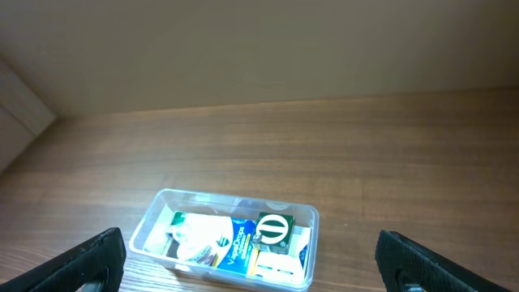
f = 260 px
Looking down from my wrist, is the green box located at (271, 240) off to my left? (Y/N)
N
Moving forward 0.1 m along where it's aimed, does the hand stay short of the green box located at (271, 240)? (Y/N)
Y
